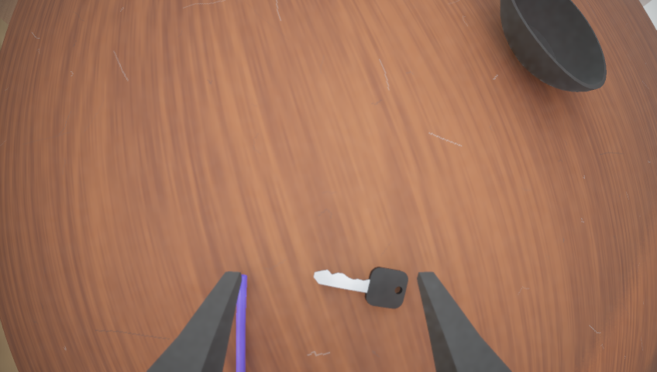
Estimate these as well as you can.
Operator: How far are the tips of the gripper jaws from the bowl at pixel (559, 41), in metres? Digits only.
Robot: 0.26
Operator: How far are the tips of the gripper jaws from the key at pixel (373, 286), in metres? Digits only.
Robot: 0.03
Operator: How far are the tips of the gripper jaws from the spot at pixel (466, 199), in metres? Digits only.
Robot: 0.09
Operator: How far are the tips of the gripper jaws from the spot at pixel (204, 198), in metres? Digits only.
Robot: 0.07
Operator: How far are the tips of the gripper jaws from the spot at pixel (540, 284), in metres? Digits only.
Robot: 0.14
